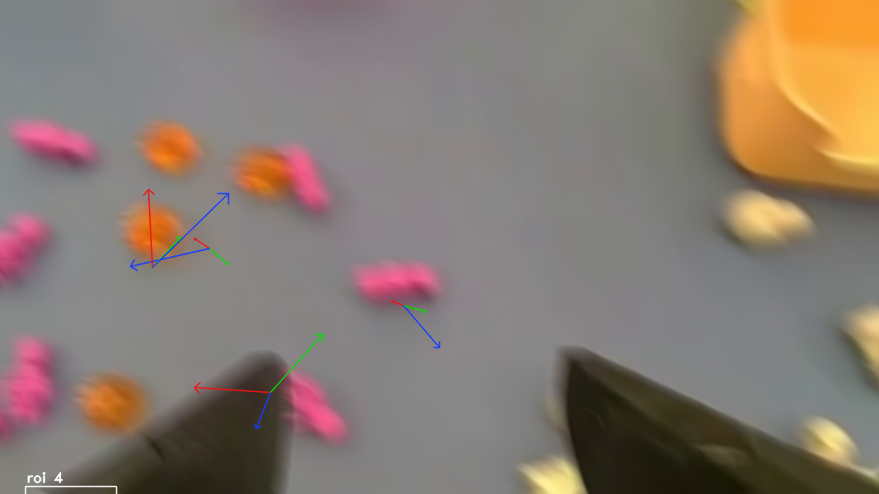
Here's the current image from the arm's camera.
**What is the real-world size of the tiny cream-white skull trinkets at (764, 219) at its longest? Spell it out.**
Thirty-eight millimetres.

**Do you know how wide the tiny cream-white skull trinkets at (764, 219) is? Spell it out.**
Twenty-two millimetres.

